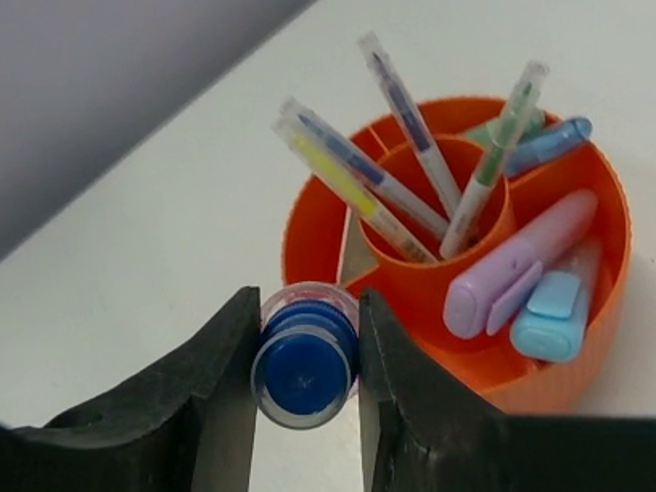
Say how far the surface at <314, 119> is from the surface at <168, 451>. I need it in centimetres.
Best guess: 17.9 cm.
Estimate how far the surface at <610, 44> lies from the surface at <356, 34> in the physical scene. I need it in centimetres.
Roughly 18.8 cm.
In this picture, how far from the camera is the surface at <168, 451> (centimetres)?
Close to 6.5 cm.
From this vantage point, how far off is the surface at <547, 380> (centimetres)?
Depth: 23.3 cm.
